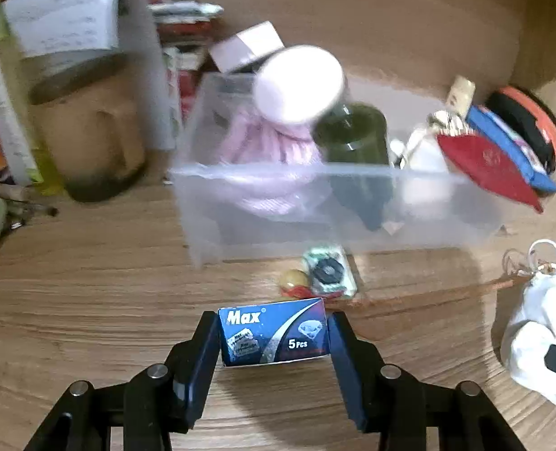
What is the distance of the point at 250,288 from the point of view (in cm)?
16.5

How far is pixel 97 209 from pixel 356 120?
213mm

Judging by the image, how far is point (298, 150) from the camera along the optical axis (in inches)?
6.76

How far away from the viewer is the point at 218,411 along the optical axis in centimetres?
11.2

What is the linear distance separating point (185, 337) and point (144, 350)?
26 mm

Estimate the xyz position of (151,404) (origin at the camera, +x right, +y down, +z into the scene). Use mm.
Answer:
(-33, 46, 55)

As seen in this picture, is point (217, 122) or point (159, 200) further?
point (159, 200)

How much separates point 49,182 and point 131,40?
157mm

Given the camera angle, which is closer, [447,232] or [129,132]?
[129,132]

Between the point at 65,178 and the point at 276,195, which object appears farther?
the point at 65,178

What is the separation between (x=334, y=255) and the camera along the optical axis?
0.173m

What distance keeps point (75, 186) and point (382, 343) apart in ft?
0.856

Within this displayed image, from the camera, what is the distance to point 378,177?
14.1 centimetres

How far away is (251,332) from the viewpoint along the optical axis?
10.4cm

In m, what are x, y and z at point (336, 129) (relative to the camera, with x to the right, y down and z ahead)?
(0.031, -0.052, 0.141)

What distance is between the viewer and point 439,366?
132 mm

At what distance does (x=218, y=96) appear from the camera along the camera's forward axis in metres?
0.241

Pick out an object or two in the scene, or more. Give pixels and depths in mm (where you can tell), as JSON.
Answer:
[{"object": "clear plastic bin", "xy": [320, 224]}, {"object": "small packet", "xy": [329, 271], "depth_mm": 165}, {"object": "yellow-red trinket", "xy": [293, 280], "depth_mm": 154}, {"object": "tan mug", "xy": [95, 138], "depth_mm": 166}]
